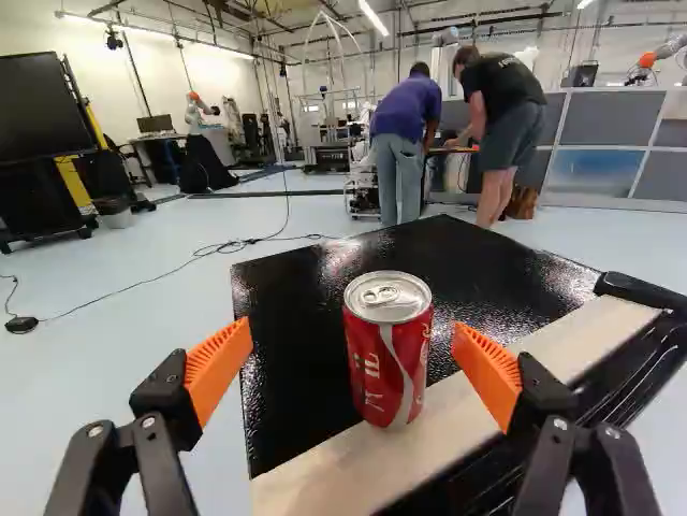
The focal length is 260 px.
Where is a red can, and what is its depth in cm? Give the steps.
Position in the image: (388, 303)
Edges: (348, 349), (427, 349)
Span in pixels = 427 - 348 = 79 px
Physical span ≈ 4.9 cm
Depth = focal length * physical span / span in pixels = 260 * 4.9 / 79 = 16.1 cm
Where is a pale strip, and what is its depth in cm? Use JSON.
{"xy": [366, 467], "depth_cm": 16.7}
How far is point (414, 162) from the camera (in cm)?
206.8
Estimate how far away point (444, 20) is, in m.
6.260
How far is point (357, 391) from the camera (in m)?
0.180
